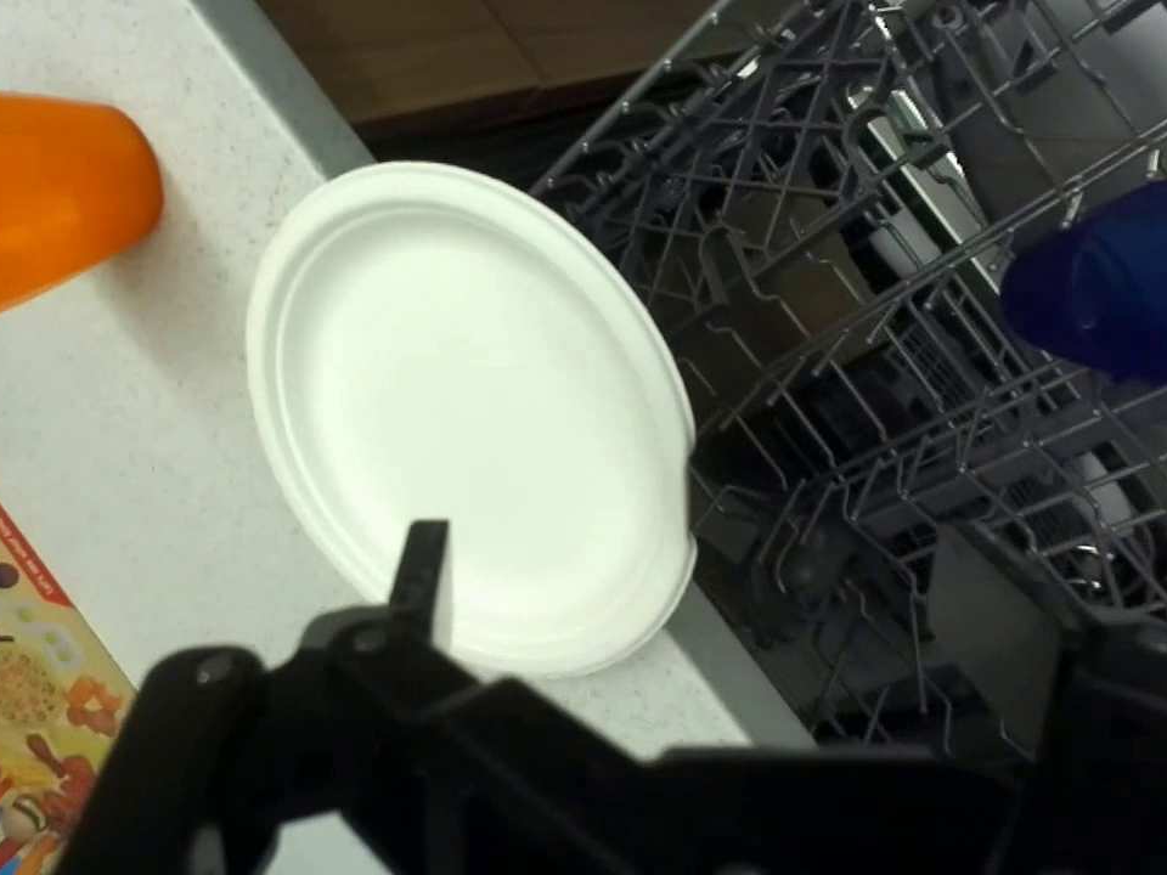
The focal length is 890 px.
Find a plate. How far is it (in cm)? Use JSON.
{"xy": [467, 393], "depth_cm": 29.4}
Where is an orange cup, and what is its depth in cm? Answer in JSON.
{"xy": [3, 184], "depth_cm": 28.0}
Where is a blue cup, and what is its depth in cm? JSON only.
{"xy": [1137, 293], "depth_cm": 34.4}
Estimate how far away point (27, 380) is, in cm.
46.4
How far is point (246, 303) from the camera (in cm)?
34.1
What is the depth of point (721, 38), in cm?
36.4
